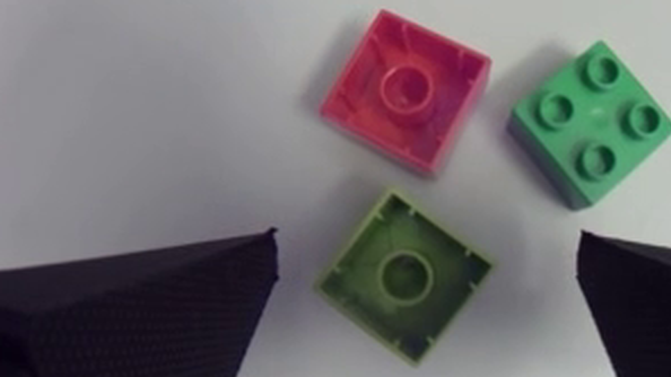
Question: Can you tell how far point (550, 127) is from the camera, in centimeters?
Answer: 11.3 centimeters

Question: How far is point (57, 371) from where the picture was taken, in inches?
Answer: 2.1 inches

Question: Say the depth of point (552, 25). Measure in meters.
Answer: 0.136 meters

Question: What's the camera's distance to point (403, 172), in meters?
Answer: 0.142 meters

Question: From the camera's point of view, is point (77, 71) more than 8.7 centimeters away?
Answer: Yes

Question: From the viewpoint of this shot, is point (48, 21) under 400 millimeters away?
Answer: Yes

